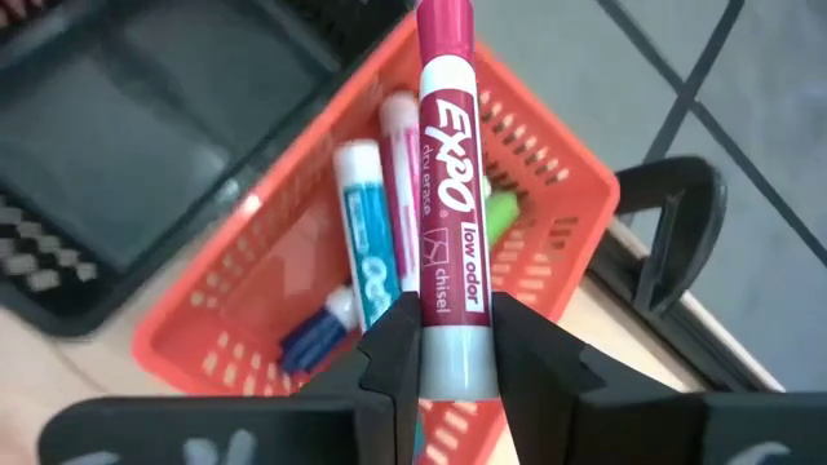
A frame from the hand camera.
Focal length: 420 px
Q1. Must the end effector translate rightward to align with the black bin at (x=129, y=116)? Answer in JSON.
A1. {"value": false}

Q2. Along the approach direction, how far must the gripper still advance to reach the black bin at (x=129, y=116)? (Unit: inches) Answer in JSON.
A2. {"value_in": 2.7}

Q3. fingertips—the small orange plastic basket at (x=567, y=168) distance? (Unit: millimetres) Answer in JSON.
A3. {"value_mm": 102}

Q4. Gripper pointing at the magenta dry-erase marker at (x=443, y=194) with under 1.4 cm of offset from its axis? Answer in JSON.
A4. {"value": false}

